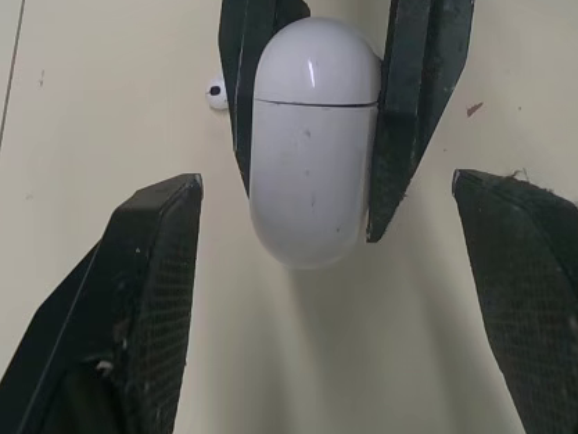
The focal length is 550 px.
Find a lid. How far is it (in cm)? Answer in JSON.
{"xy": [318, 63], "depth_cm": 9.5}
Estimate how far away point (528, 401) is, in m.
0.07
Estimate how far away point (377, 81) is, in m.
0.10
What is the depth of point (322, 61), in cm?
9.5
